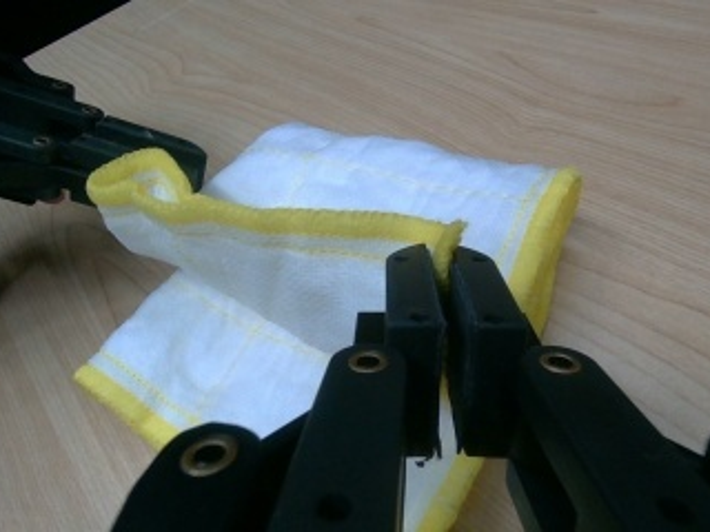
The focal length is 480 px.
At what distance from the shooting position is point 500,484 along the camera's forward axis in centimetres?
11.8

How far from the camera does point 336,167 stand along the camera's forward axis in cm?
18.2

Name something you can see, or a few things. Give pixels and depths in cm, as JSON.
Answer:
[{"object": "yellow hem", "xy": [285, 218], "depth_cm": 13.5}]

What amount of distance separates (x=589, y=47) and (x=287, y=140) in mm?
167

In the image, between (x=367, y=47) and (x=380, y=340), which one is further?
(x=367, y=47)

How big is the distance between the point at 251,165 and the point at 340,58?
13.6cm

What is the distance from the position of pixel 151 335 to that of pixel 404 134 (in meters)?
0.144

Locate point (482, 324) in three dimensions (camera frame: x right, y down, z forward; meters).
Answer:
(0.020, 0.009, 0.074)

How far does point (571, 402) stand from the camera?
0.061m

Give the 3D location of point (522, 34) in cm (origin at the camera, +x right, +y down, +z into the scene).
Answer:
(9.5, -13.1, 26.6)

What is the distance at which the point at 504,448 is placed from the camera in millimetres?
78

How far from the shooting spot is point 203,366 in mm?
161

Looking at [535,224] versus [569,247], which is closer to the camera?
[535,224]

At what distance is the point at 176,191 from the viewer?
16.1 centimetres

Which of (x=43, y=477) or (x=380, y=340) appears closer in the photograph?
(x=380, y=340)

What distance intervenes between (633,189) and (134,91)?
0.322m

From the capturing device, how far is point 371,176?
0.558 feet

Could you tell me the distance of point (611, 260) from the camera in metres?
0.163
